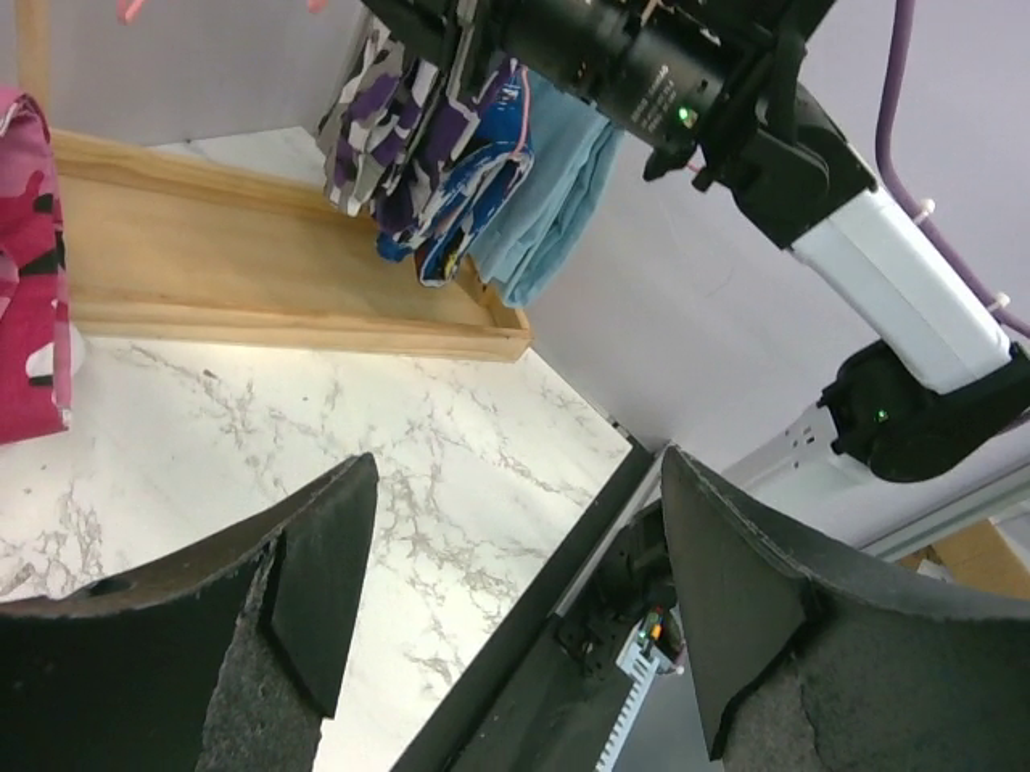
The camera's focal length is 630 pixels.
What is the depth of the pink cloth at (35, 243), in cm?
43.4
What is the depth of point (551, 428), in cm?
84.5
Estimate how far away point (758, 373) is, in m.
0.85
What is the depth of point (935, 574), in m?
0.93
